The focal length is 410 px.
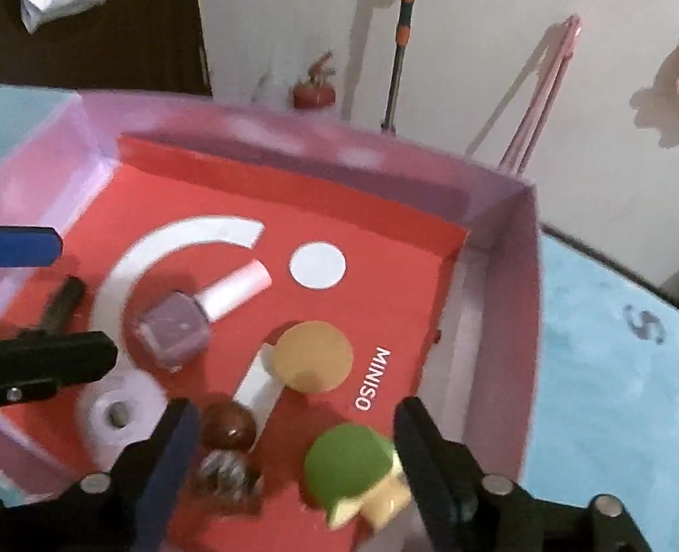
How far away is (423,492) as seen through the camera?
84mm

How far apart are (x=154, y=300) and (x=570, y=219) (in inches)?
49.96

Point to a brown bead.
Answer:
(228, 425)

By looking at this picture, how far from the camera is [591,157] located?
0.951 metres

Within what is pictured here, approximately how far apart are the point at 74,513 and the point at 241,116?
222mm

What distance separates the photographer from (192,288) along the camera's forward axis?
22.7 cm

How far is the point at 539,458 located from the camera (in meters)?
0.187

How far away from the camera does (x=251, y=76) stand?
4.027 ft

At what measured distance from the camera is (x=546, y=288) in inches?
9.85

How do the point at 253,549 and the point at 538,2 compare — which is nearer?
the point at 253,549

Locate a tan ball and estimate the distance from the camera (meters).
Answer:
(312, 357), 0.191 meters

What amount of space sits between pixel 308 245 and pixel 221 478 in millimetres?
145

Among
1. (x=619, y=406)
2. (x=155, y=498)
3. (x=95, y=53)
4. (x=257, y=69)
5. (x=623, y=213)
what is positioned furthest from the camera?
(x=257, y=69)

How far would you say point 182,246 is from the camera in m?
0.242

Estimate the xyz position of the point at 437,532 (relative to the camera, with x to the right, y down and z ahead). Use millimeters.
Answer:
(23, 54, 73)

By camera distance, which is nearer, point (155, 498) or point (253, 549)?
point (155, 498)

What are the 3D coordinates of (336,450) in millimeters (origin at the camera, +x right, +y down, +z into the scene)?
(0, 70, 154)

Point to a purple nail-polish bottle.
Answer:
[178, 329]

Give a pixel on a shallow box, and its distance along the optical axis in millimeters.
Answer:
[504,359], 172 millimeters

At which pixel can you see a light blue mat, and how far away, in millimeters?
[624, 406], 206 millimeters

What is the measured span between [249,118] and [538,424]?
9.55 inches

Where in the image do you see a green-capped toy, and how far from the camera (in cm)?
(350,465), 14.9 cm

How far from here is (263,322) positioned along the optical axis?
0.219 m
